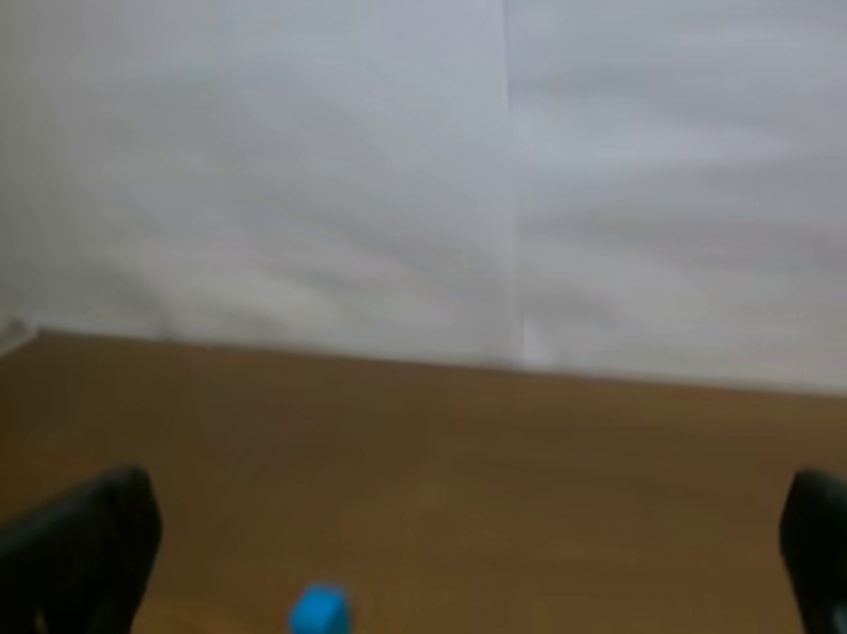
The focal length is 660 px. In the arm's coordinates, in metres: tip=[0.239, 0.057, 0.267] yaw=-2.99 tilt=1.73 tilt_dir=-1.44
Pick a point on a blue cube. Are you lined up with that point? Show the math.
Blue cube: pixel (319, 617)
Where the gripper would land, going straight down: below the image
Offset right in the image ≈ -0.120 m
Offset up in the image ≈ 0.232 m
Image right, in the arm's axes = (cos(yaw), sin(yaw)) = (cos(-2.99), sin(-2.99)) = (-0.989, -0.151)
Image up, in the arm's axes = (-sin(yaw), cos(yaw)) = (0.151, -0.989)
Move = offset right · image right + offset up · image up = -0.120 · (-0.989, -0.151) + 0.232 · (0.151, -0.989) = (0.154, -0.211) m
Goal = tip + move = (0.239, 0.057) + (0.154, -0.211) = (0.393, -0.154) m
Distance to move = √(0.154² + (-0.211)²) = 0.261 m
Lined up (within 0.02 m)? 0.261 ≥ 0.02, so no
